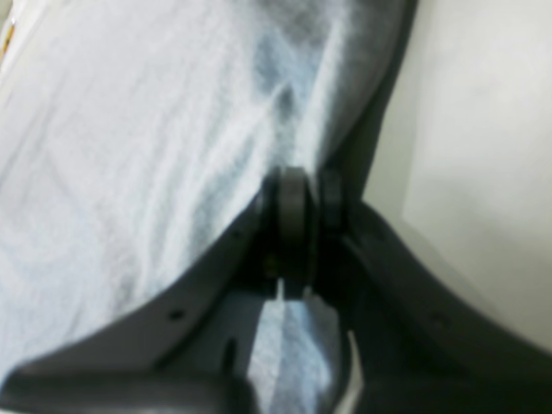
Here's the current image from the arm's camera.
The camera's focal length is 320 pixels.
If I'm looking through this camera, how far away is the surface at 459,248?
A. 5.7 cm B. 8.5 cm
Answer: B
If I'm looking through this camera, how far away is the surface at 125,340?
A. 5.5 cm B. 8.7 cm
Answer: A
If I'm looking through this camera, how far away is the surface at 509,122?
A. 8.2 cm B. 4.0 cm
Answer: A
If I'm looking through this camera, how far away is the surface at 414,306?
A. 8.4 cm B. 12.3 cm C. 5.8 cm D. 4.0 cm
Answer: C
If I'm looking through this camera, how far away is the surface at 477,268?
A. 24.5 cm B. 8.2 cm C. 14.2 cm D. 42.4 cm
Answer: B
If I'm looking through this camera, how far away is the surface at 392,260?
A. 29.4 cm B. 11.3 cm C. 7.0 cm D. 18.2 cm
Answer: C
